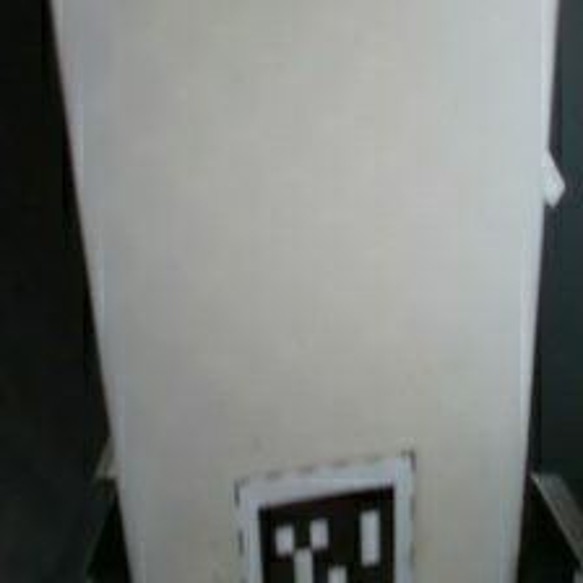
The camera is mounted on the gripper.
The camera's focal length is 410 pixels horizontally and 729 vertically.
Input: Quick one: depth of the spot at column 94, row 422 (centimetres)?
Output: 23.1 cm
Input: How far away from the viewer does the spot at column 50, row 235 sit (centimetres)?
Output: 21.4 cm
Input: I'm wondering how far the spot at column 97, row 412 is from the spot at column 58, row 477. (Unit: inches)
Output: 1.3 in
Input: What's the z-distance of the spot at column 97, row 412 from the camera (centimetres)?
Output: 23.1 cm
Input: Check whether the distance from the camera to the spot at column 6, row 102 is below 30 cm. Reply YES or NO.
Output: YES
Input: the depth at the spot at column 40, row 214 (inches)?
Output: 8.3 in
